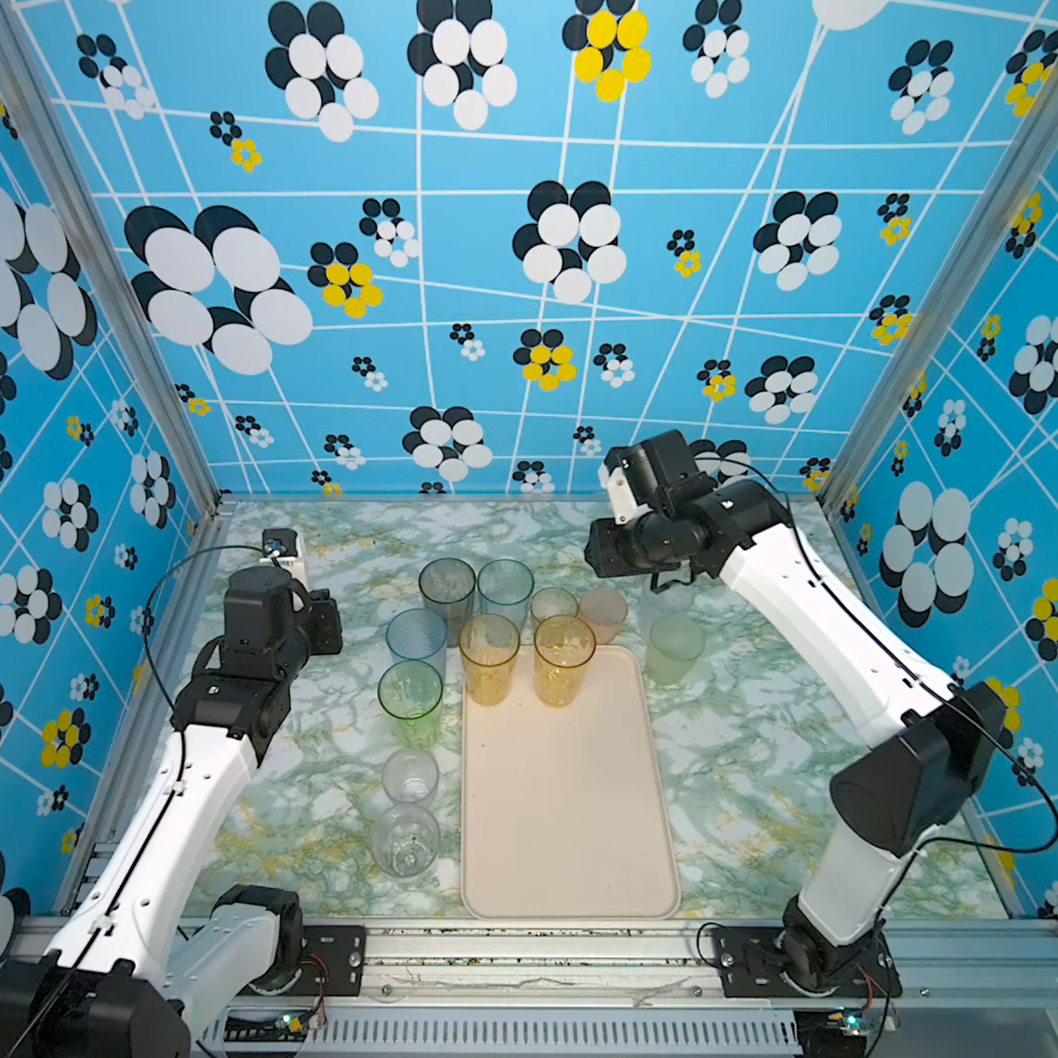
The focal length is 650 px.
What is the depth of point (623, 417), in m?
1.138
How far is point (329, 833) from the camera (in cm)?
84.8
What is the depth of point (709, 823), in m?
0.855
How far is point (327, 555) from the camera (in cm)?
115.1
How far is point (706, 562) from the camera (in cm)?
58.2
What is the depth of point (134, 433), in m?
1.025
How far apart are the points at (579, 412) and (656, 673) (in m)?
0.465
